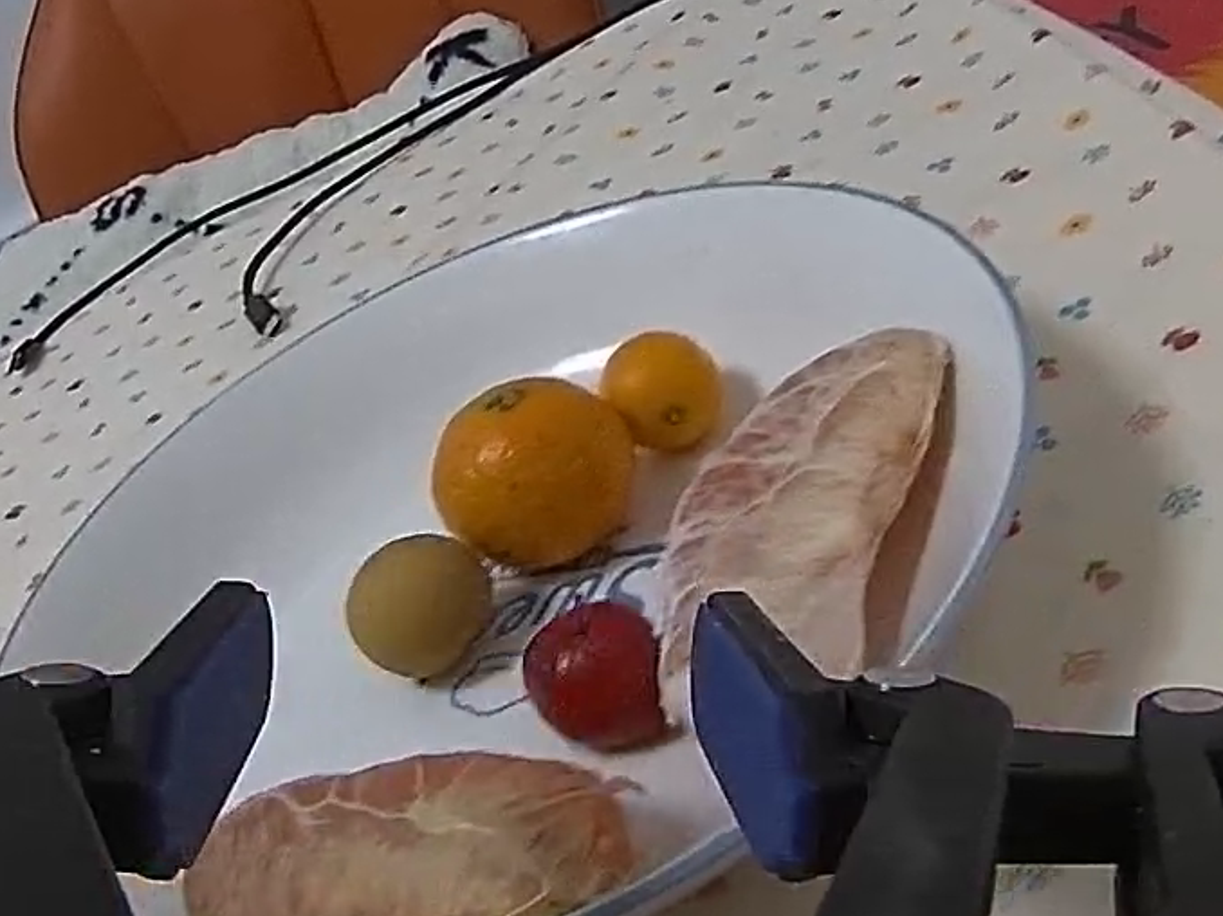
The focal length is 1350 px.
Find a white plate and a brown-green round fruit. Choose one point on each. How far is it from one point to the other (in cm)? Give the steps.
White plate: at (186, 547), depth: about 29.5 cm
Brown-green round fruit: at (421, 604), depth: about 23.6 cm
Gap in the image plane: about 5.5 cm
Depth gap = 29.5 - 23.6 = 5.9 cm
Total distance = sqrt(gap in the image plane^2 + depth gap^2) = sqrt(5.5^2 + 5.9^2) = 8.1 cm
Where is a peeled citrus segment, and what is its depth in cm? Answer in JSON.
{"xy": [421, 853], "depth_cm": 17.8}
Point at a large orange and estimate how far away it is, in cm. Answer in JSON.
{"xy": [533, 469], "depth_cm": 24.9}
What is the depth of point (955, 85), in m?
0.372
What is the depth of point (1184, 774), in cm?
7.7
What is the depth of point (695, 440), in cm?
27.2
